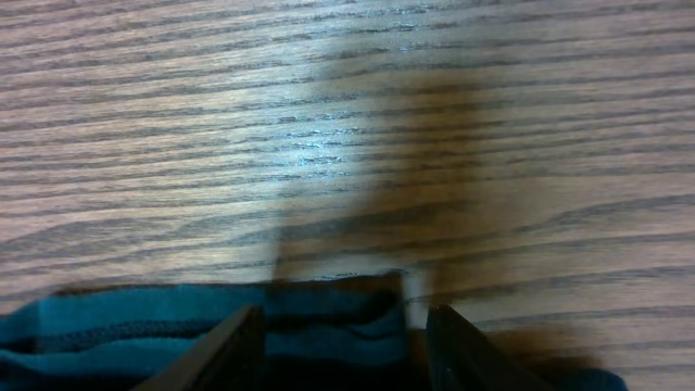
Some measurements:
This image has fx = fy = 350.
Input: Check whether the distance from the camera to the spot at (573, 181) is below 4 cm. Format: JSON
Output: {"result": false}
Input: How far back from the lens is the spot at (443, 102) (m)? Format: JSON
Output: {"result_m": 0.09}
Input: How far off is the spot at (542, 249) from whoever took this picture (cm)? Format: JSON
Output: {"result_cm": 10}
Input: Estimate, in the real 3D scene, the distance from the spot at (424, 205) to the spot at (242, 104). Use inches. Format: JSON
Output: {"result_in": 2}
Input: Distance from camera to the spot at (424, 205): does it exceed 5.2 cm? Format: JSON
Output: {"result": true}
